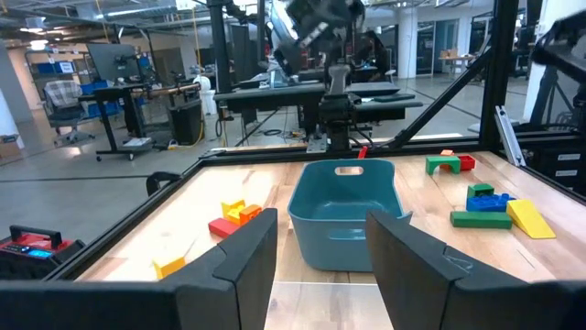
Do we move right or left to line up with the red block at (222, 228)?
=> Left.
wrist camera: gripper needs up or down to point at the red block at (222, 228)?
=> Down.
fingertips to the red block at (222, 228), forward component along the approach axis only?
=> Approximately 30.1 cm.
